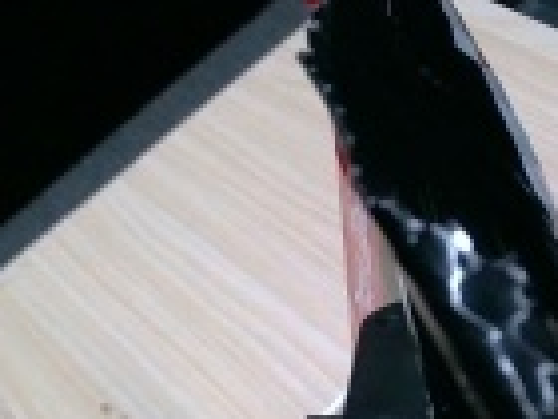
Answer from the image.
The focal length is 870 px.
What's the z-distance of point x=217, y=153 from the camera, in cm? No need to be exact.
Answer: 50 cm.
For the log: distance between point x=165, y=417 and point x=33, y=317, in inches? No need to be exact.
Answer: 4 in.
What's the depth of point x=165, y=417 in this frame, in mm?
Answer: 397 mm.
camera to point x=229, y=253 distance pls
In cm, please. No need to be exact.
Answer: 45 cm.
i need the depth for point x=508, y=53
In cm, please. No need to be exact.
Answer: 48 cm.
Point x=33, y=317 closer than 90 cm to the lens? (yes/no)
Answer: Yes.
